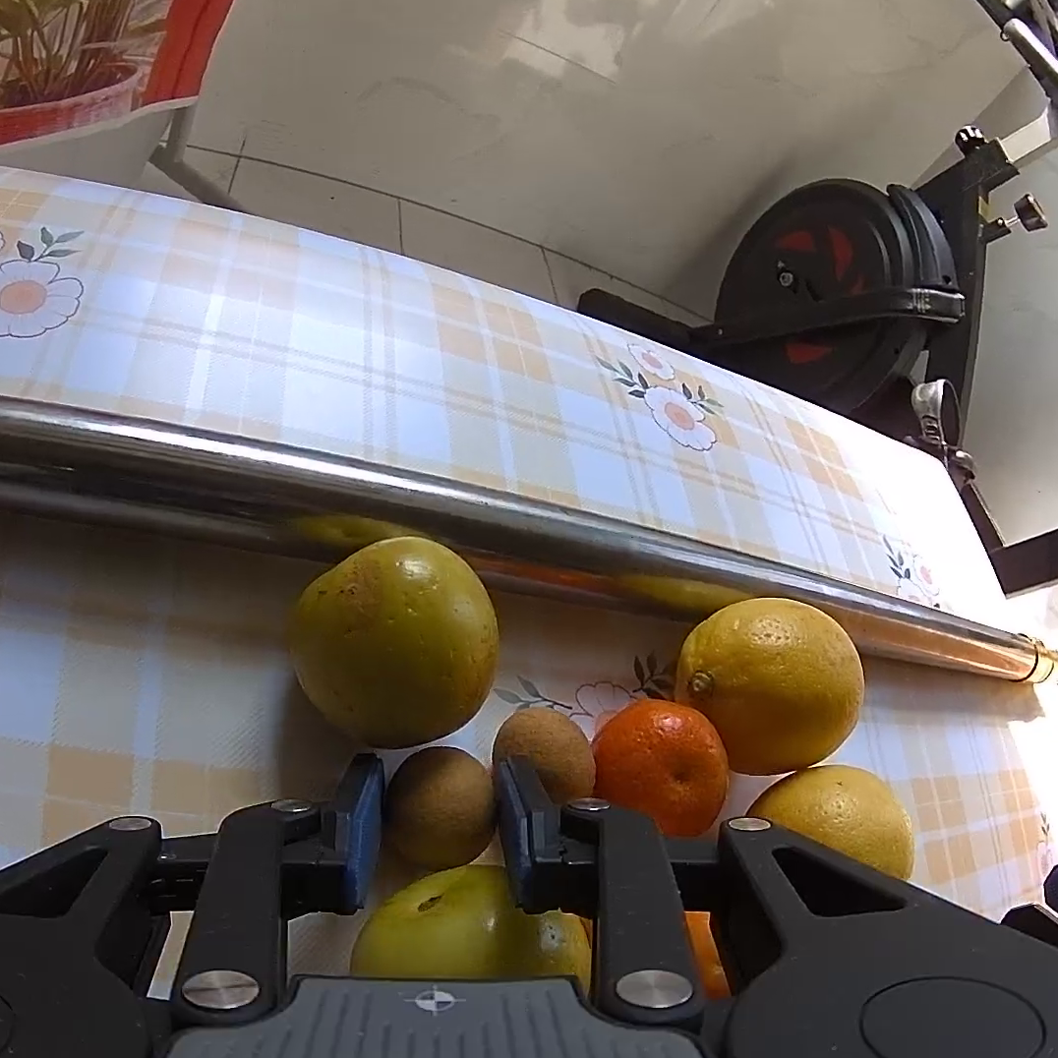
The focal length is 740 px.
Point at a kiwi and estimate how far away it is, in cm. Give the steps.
Position in the image: (546, 734)
Edges: (504, 721), (594, 781)
Apparent size = √((594 - 504)² + (781 - 721)²) = 108 px
Real size ≈ 2.7 cm
Distance from the camera = focal length × real size / apparent size = 740 × 2.7 / 108 = 18.5 cm
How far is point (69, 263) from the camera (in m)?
0.21
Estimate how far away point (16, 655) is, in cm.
15.0
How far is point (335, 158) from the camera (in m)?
1.11
